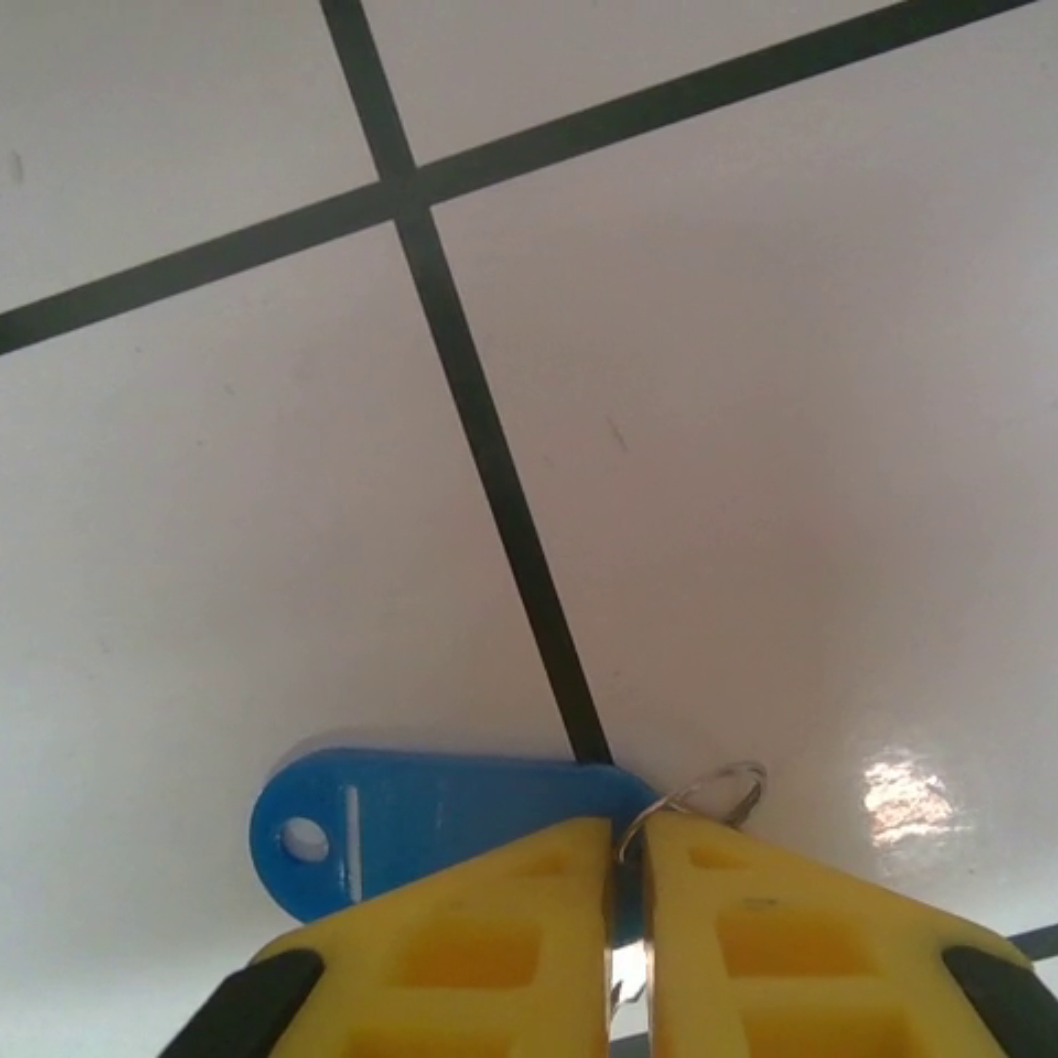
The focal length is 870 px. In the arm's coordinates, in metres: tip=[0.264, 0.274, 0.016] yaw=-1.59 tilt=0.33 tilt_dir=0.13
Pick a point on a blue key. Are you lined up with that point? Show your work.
Blue key: at (433, 814)
Where the gripper would land: (631, 835)
Offset right in the picture ≈ -0.022 m
Offset up in the picture ≈ 0.004 m
Picture right, in the arm's axes = (cos(yaw), sin(yaw)) = (cos(-1.59), sin(-1.59)) = (-0.019, -1.000)
Picture up, in the arm's axes = (-sin(yaw), cos(yaw)) = (1.000, -0.019)
Move = offset right × picture right + offset up × picture up = -0.022 × (-0.019, -1.000) + 0.004 × (1.000, -0.019) = (0.004, 0.022) m
New position = tip + move = (0.264, 0.274) + (0.004, 0.022) = (0.268, 0.296) m
Length of the move = √(0.004² + 0.022²) = 0.022 m
Lined up (within 0.02 m)? 0.022 ≥ 0.02, so no
